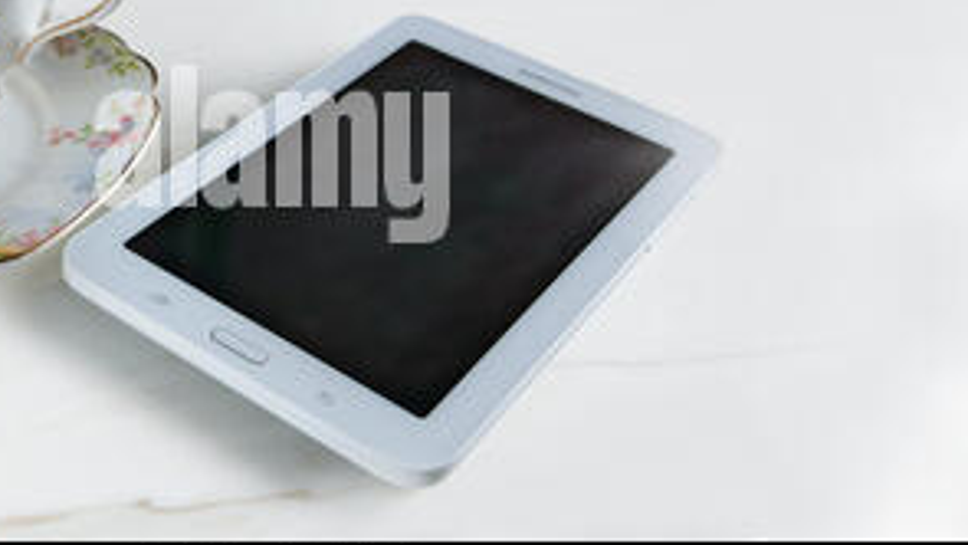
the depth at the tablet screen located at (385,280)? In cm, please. 47.0 centimeters
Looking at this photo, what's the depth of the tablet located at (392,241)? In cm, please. 48.4 centimeters
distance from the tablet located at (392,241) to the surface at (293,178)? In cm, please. 3.9 centimeters
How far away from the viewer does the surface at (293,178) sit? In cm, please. 50.4 centimeters
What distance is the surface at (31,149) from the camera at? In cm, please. 52.6 centimeters
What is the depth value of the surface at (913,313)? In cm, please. 50.1 centimeters
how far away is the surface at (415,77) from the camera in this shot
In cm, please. 55.0 centimeters
